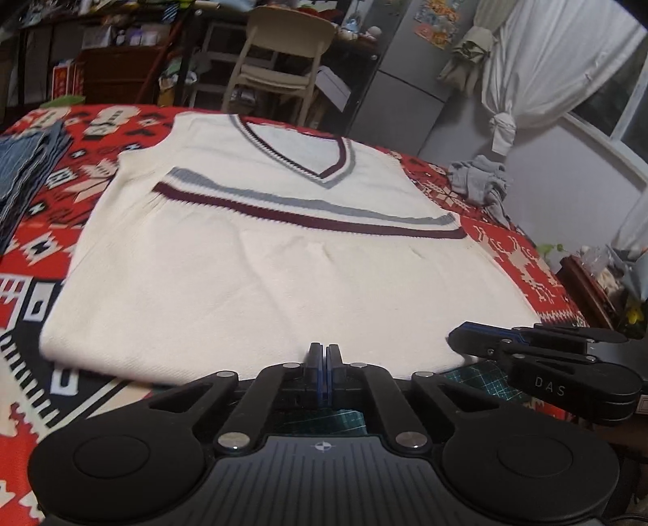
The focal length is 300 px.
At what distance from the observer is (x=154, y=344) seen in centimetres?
13.2

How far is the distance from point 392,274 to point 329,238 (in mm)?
59

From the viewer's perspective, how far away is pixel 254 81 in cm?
100.2

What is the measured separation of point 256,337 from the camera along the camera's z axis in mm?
157

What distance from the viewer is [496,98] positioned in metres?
1.12

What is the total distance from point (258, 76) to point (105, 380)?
4.305ft

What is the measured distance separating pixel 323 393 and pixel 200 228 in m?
0.15

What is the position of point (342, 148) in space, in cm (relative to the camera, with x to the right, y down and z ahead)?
(2.8, -20.8, 43.6)

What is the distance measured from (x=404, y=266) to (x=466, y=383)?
11.3cm

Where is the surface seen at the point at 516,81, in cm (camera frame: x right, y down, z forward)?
(91.9, -96.1, 97.7)

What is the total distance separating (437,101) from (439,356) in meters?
1.77

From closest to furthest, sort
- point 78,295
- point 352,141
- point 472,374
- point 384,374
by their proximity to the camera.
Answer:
point 384,374 < point 78,295 < point 472,374 < point 352,141

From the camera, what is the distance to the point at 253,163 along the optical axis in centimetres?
30.4

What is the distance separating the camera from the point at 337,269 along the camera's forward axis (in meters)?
0.22

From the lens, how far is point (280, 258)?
0.678 ft

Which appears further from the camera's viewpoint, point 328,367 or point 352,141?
point 352,141

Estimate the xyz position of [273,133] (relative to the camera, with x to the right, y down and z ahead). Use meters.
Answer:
(-0.072, -0.214, 0.392)

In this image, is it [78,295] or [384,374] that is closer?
[384,374]

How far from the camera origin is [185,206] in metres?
0.20

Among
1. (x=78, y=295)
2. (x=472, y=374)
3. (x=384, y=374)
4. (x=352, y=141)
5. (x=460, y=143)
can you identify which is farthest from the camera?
(x=460, y=143)

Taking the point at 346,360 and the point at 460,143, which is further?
the point at 460,143

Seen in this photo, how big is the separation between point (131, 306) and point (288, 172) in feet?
0.76

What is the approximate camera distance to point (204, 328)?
149 mm
